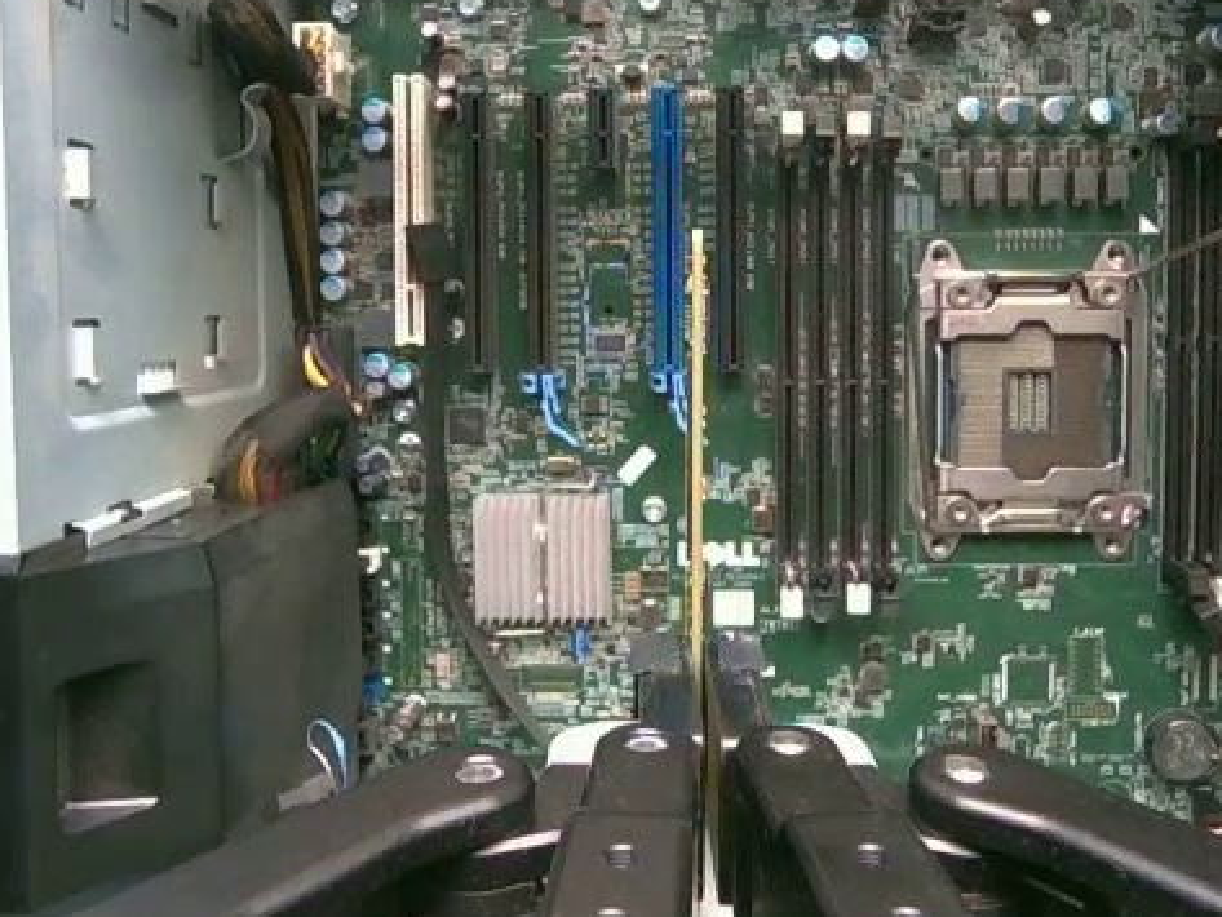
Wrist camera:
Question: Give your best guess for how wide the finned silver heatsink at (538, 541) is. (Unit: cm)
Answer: Close to 4.4 cm.

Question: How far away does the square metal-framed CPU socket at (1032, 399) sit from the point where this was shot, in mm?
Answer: The square metal-framed CPU socket at (1032, 399) sits about 326 mm away.

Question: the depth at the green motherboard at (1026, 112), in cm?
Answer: Roughly 32.5 cm from the viewpoint.

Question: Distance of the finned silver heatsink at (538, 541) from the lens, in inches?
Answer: The camera is 13.0 in from the finned silver heatsink at (538, 541).

